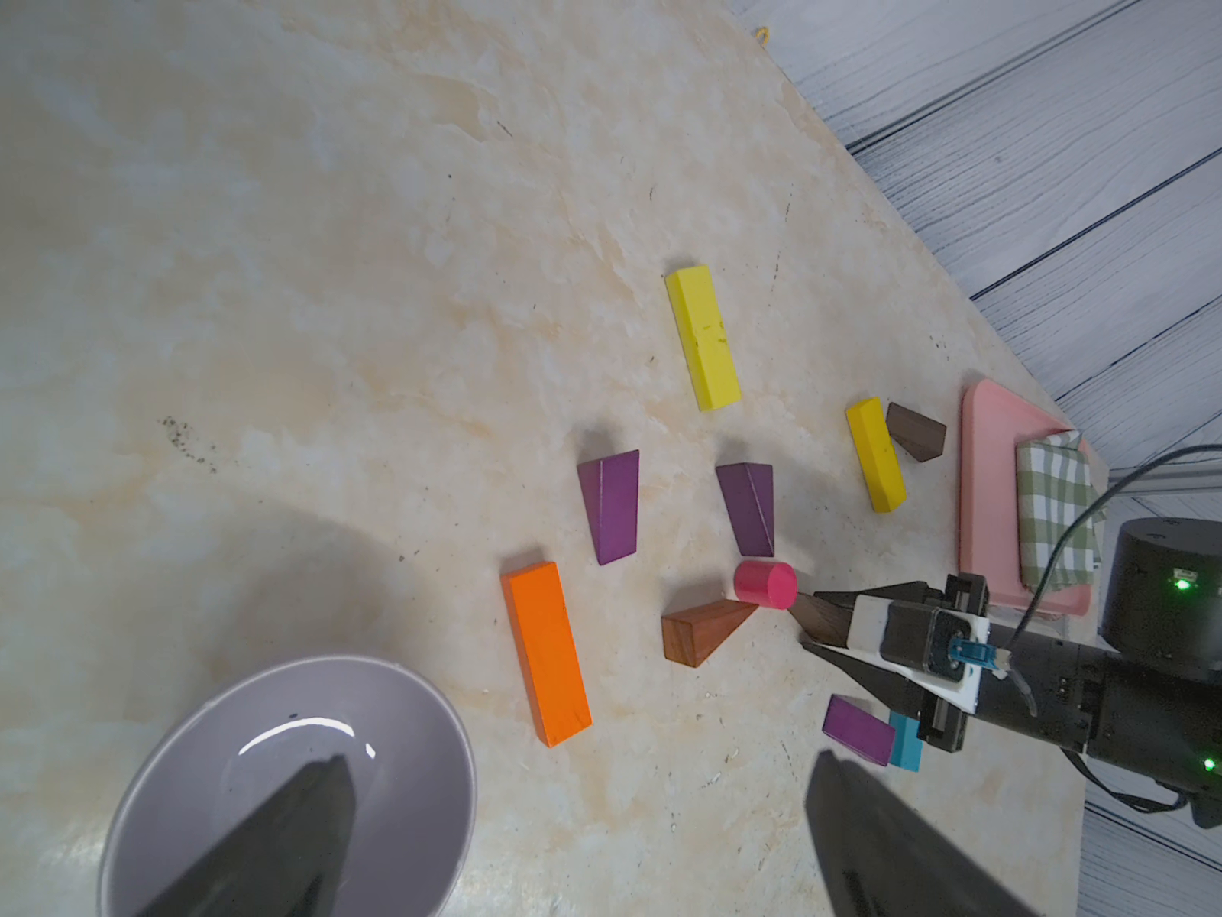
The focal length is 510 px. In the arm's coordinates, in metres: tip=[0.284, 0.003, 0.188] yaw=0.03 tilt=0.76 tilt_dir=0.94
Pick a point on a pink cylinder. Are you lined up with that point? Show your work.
Pink cylinder: pixel (764, 581)
Going straight down, the gripper lands at: (381, 632)
Error right in the picture: about 0.238 m
Error up in the picture: about 0.016 m
Picture right, in the arm's axes = (cos(yaw), sin(yaw)) = (cos(0.03), sin(0.03)) = (1.000, 0.030)
Picture up, in the arm's axes = (-sin(yaw), cos(yaw)) = (-0.030, 1.000)
Move = error right * picture right + error up * picture up = 0.238 * (1.000, 0.030) + 0.016 * (-0.030, 1.000) = (0.238, 0.023) m
Goal = tip + move = (0.284, 0.003) + (0.238, 0.023) = (0.522, 0.026) m
Length of the move = sqrt(0.238^2 + 0.023^2) = 0.239 m
Lined up (within 0.02 m)? 0.239 >= 0.02, so no
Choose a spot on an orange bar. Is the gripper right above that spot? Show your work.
Orange bar: pixel (530, 587)
Going straight down, the gripper lands at: (381, 632)
Error right in the picture: about 0.074 m
Error up in the picture: about 0.018 m
Picture right, in the arm's axes = (cos(yaw), sin(yaw)) = (cos(0.03), sin(0.03)) = (1.000, 0.030)
Picture up, in the arm's axes = (-sin(yaw), cos(yaw)) = (-0.030, 1.000)
Move = error right * picture right + error up * picture up = 0.074 * (1.000, 0.030) + 0.018 * (-0.030, 1.000) = (0.073, 0.020) m
Goal = tip + move = (0.284, 0.003) + (0.073, 0.020) = (0.357, 0.023) m
Length of the move = sqrt(0.073^2 + 0.020^2) = 0.076 m
Lined up (within 0.02 m)? 0.076 >= 0.02, so no
